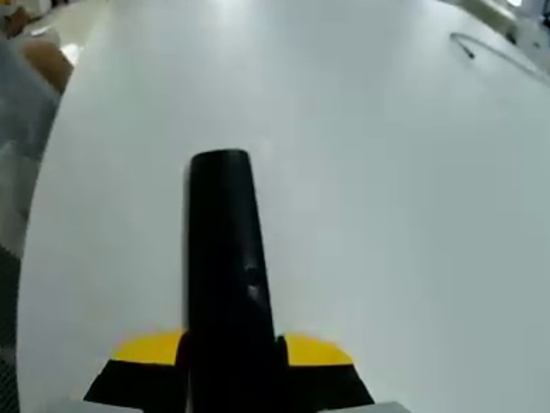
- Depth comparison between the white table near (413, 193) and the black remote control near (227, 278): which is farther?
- the white table
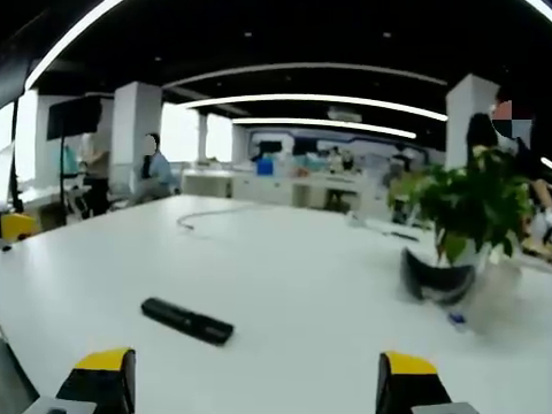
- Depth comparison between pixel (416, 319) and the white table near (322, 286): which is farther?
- the white table near (322, 286)
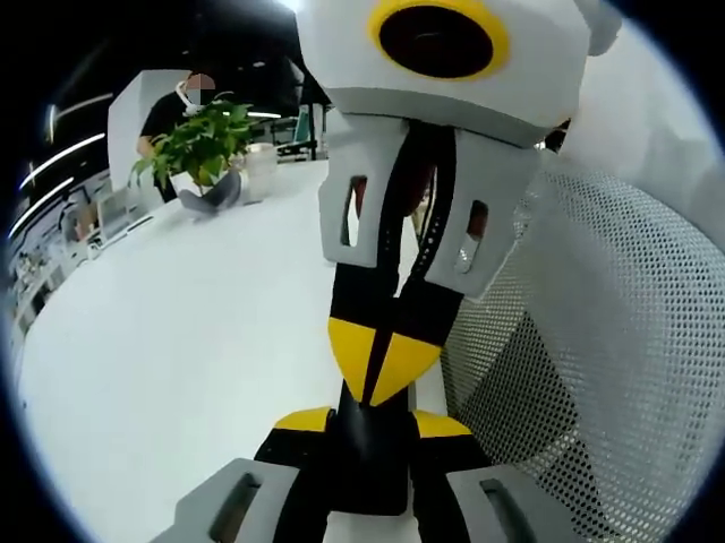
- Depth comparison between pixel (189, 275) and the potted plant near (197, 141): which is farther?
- the potted plant near (197, 141)
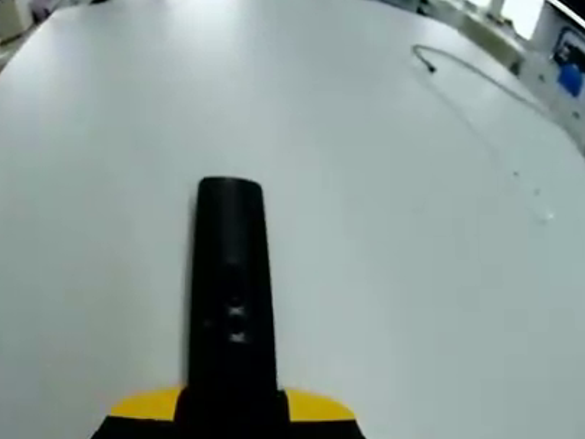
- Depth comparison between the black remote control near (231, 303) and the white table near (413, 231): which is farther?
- the white table
